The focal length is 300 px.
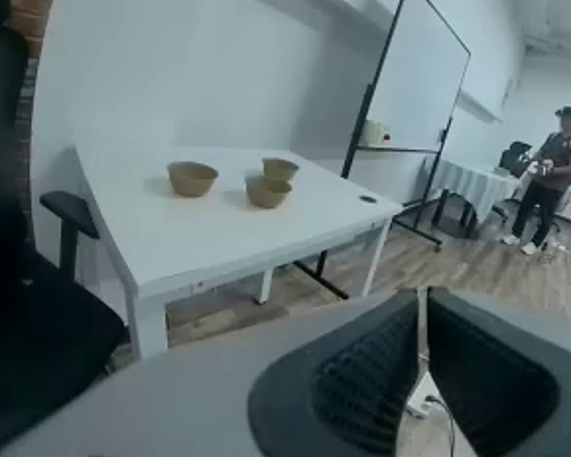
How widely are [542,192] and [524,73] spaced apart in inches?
118.59

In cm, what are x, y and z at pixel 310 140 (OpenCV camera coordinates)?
(11.3, -45.9, 157.2)

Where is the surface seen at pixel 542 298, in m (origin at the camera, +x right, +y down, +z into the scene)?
(1.881, 0.688, 1.770)

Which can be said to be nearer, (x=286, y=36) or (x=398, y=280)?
(x=286, y=36)

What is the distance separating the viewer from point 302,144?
1554 mm

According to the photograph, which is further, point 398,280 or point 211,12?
point 398,280

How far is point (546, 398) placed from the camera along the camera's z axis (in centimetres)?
4.6

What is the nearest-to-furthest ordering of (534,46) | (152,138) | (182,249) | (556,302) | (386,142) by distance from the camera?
(182,249) → (152,138) → (386,142) → (556,302) → (534,46)

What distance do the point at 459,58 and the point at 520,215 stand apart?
76.57 inches

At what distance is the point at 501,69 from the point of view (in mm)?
2817

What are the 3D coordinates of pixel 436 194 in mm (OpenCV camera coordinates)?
(1756, -361, 3237)

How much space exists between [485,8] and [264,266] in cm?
299.4

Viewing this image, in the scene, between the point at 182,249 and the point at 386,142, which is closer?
the point at 182,249

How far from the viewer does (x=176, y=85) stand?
2.889ft

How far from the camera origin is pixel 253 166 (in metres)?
0.982

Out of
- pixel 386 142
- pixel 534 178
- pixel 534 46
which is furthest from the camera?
pixel 534 46

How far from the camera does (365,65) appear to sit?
151.0 centimetres

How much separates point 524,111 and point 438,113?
143.04 inches

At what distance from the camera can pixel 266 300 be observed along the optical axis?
1.583m

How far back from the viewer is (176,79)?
0.870m

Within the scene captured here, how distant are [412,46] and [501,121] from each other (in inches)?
159.37

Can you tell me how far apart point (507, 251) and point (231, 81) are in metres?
2.844

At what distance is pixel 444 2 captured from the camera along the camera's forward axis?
4.683ft
